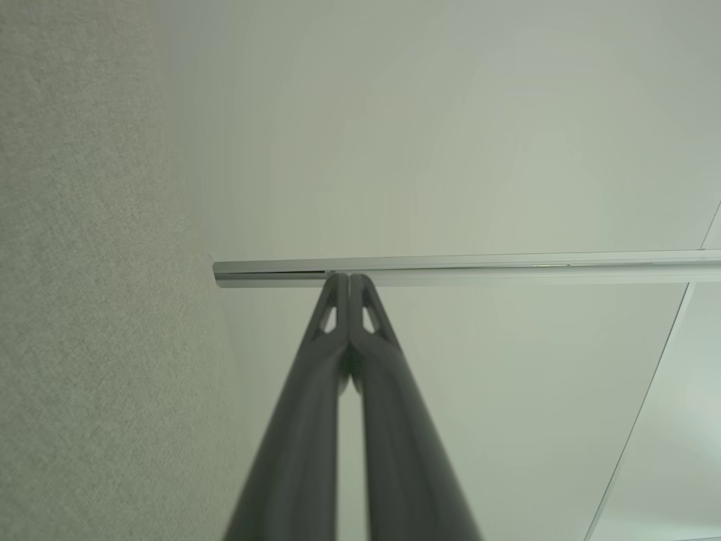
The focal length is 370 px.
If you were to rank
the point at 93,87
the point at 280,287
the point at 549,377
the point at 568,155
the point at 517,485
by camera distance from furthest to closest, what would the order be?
the point at 517,485, the point at 549,377, the point at 280,287, the point at 568,155, the point at 93,87

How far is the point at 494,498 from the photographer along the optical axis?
3.558 ft

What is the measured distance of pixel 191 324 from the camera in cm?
33.0

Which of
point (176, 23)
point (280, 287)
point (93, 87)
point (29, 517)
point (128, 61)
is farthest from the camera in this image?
point (280, 287)

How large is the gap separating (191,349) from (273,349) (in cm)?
53.1

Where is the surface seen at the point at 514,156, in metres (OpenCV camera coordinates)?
(0.279, -0.207, 0.660)

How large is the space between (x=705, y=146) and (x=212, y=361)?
90.9cm

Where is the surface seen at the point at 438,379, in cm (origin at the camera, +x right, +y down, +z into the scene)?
(18.8, 25.9, 88.8)

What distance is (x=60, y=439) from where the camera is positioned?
7.11 inches

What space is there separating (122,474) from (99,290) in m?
0.117

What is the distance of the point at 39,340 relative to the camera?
17.1 centimetres

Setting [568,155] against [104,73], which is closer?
[104,73]

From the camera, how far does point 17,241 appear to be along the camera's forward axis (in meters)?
0.160

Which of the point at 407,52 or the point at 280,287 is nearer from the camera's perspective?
the point at 407,52

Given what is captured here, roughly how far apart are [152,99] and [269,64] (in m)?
0.364

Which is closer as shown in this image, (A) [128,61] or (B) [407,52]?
(A) [128,61]

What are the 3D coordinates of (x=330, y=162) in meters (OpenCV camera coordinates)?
(-0.054, -0.195, 0.657)

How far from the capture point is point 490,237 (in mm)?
732

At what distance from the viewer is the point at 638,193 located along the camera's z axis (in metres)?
0.699

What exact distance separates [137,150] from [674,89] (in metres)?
0.832

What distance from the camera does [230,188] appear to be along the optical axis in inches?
26.63

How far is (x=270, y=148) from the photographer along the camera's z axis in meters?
0.644

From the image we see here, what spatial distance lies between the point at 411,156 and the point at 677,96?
484mm
